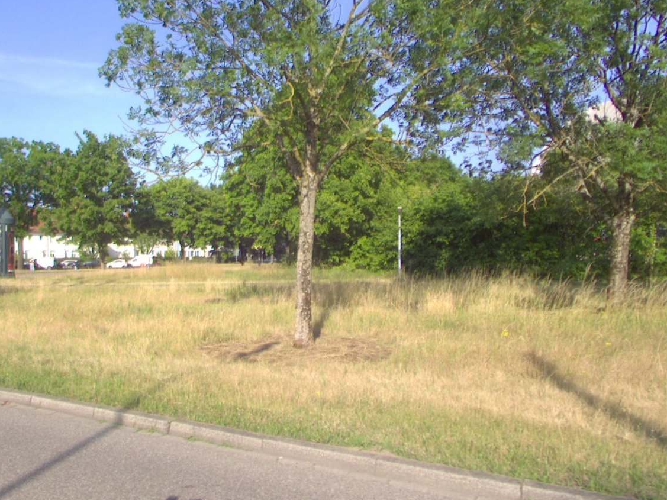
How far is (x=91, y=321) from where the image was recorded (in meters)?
13.8

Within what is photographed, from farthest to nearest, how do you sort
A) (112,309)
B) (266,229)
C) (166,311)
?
(266,229)
(112,309)
(166,311)

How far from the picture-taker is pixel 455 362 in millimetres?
8848

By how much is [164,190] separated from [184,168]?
44197mm

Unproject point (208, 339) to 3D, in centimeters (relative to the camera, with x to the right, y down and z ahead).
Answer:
(-260, 178, 1181)

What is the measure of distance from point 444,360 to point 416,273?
21.6 m

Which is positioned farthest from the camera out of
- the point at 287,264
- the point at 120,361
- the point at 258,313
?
the point at 287,264

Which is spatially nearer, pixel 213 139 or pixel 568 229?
pixel 213 139

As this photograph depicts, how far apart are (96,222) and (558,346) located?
42.5 m

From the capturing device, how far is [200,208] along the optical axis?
55456 mm

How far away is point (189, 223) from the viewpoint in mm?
53489

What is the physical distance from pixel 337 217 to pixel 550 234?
1022 centimetres

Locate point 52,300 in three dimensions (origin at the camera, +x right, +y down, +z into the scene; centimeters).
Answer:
(-964, 165, 1878)

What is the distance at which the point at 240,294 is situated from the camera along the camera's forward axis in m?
20.0

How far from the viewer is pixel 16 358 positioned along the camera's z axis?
8.32 metres

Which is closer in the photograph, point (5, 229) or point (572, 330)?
point (572, 330)

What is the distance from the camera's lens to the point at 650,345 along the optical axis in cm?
1002

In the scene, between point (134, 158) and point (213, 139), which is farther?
point (213, 139)

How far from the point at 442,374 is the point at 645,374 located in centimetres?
242

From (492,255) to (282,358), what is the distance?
21.6m

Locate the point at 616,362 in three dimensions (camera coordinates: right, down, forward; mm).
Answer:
(3854, 1509, 8716)

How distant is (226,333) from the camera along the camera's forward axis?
38.4ft

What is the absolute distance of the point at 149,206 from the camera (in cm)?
5492
